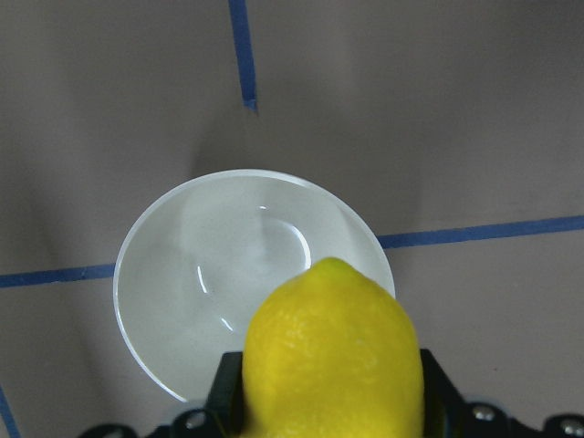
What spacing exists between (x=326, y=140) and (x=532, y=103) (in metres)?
0.13

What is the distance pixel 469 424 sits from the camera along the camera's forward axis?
0.345 ft

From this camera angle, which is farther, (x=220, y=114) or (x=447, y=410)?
(x=220, y=114)

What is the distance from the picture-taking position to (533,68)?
0.25m

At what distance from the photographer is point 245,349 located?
0.461 feet

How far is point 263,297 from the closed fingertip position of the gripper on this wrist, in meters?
0.14

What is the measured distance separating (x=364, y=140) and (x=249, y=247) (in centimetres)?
10.5

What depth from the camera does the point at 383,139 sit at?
26.7 centimetres

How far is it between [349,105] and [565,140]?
0.445 ft

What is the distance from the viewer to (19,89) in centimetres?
26.9

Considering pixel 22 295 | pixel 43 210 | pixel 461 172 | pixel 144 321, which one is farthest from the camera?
pixel 22 295

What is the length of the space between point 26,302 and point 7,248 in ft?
0.14

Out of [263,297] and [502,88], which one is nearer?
[502,88]

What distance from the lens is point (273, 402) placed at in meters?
0.12

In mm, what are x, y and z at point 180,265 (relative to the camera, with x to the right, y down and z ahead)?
(-74, 31, 276)

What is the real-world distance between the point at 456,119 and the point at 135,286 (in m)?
0.22

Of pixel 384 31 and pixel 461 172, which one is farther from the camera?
pixel 461 172

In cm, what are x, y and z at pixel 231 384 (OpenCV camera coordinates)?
(-1.9, 5.1, 13.0)

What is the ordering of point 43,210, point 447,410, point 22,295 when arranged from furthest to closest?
point 22,295
point 43,210
point 447,410

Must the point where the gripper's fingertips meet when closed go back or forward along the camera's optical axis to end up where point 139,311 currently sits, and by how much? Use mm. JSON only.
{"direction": "forward", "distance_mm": 86}

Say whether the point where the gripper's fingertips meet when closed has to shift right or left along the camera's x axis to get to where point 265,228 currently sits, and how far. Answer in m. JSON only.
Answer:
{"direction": "left", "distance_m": 0.031}

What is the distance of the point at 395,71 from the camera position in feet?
0.84

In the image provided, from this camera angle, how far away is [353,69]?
256 mm

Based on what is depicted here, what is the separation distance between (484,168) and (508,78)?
0.06 metres

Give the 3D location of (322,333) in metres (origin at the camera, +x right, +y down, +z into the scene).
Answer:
(0.008, 0.034, 0.126)

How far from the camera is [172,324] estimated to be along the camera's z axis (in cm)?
26.6

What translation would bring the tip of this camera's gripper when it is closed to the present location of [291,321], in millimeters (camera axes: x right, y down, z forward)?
(-12, -26, -30)
